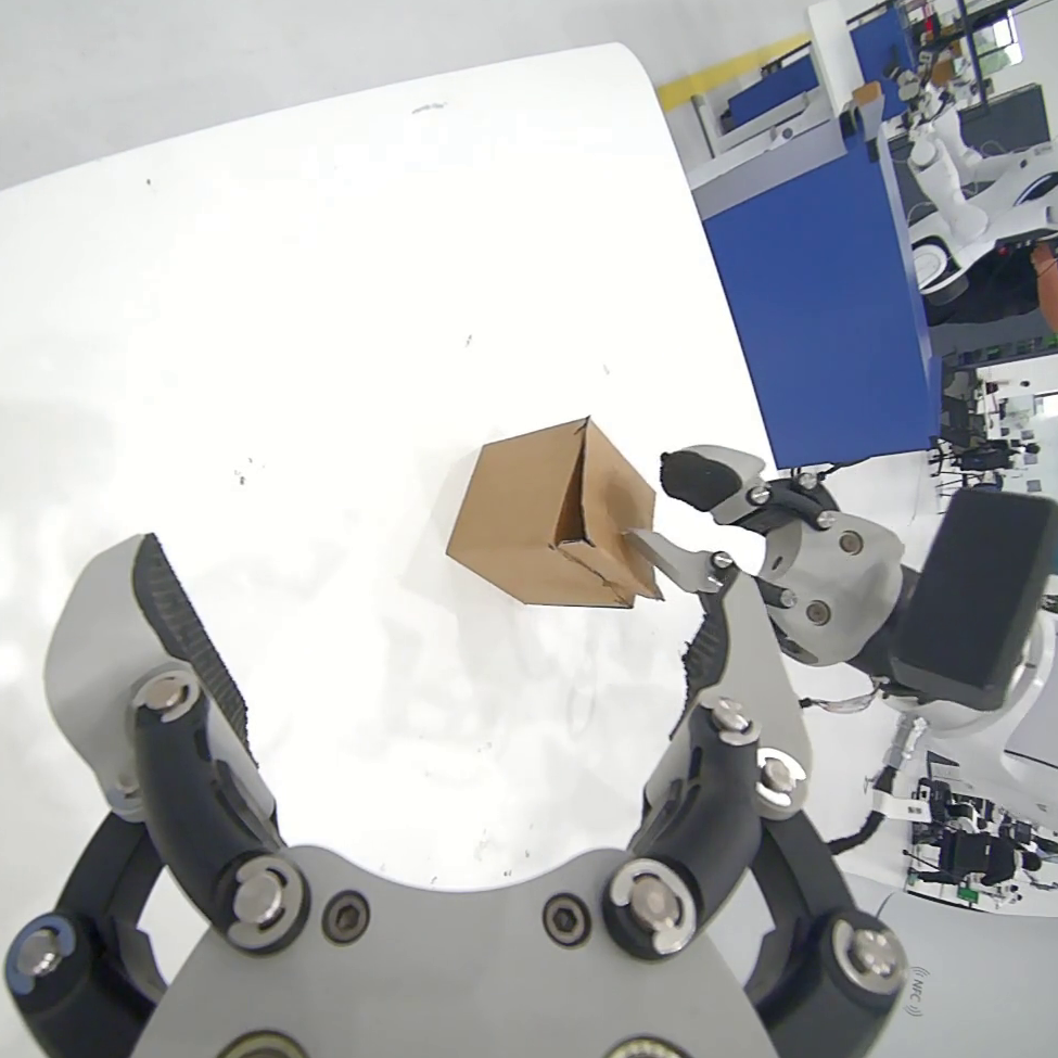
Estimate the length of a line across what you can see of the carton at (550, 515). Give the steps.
Physical size ≈ 11.8 cm
Edges: (456, 522), (653, 509)
Size in the image = √((653 - 456)² + (522 - 509)²) = 197 px
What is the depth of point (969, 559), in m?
0.15
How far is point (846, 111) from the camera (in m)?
0.85
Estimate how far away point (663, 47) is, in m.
2.06
